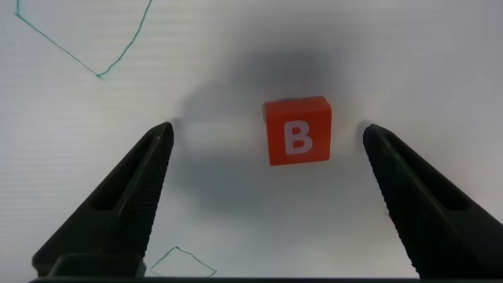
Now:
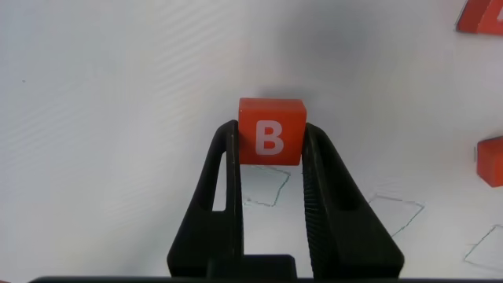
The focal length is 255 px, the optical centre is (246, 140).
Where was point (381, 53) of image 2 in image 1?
[329, 211]
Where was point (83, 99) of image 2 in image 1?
[11, 147]
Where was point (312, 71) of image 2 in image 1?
[269, 204]
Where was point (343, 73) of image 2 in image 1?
[294, 214]
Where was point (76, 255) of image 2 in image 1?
out of view
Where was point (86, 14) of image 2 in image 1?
[55, 76]
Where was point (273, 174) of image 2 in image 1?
[199, 267]
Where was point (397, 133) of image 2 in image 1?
[317, 266]
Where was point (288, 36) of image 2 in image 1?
[259, 173]
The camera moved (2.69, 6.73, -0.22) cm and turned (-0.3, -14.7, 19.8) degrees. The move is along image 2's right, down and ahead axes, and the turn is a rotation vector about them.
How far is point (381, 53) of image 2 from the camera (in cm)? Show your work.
Match in image 1: (329, 211)
Lens distortion: small
With the camera's turn undone = (329, 211) rotated by (0.3, 14.7, -19.8) degrees = (432, 170)
Disparity in y = 170 - 53 = 117 px
Pixels from centre = 170 - 140 = 30 px
Depth = (focal length * move down - pixels from centre * move ahead) / disparity = (255 * 6.73 - 30 * (-0.22)) / 117 = (1716.15 - (-6.6)) / 117 = 1722.75 / 117 = 14.7 cm
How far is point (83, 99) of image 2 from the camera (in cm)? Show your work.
Match in image 1: (11, 147)
Lens distortion: small
With the camera's turn undone = (11, 147) rotated by (0.3, 14.7, -19.8) degrees = (122, 201)
Disparity in y = 201 - 99 = 102 px
Pixels from centre = 201 - 140 = 61 px
Depth = (focal length * move down - pixels from centre * move ahead) / disparity = (255 * 6.73 - 61 * (-0.22)) / 102 = (1716.15 - (-13.42)) / 102 = 1729.57 / 102 = 17.0 cm
